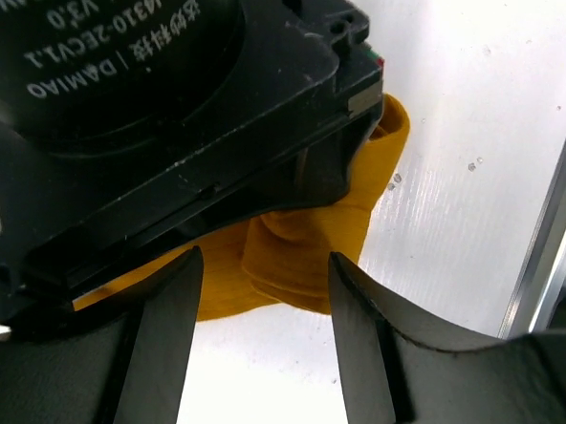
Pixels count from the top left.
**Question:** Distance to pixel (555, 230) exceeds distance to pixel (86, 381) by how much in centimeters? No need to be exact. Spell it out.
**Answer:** Fourteen centimetres.

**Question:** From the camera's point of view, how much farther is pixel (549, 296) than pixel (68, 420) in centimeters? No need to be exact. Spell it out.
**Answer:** Fifteen centimetres.

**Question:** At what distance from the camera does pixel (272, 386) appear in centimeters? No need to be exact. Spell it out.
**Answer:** Twenty-one centimetres.

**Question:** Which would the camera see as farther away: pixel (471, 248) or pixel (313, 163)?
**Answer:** Pixel (471, 248).

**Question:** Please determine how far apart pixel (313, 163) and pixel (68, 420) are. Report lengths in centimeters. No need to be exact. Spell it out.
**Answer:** Ten centimetres.

